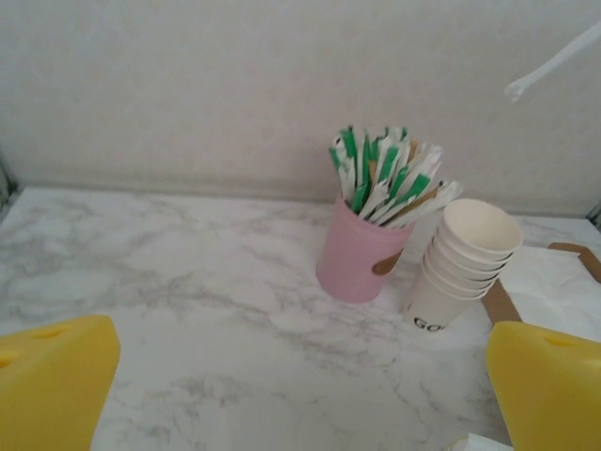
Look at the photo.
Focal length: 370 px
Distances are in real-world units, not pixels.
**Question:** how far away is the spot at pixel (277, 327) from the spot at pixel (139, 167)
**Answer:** 37.4 centimetres

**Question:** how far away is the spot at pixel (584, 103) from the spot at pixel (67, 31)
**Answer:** 81.0 centimetres

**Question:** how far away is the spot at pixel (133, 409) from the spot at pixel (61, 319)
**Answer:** 15.4 centimetres

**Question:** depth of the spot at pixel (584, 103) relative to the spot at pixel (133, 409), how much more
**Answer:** 22.8 centimetres

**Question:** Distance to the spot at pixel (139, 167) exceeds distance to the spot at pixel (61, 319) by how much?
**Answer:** 18.4 centimetres

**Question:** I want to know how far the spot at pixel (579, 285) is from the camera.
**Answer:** 58.3 centimetres

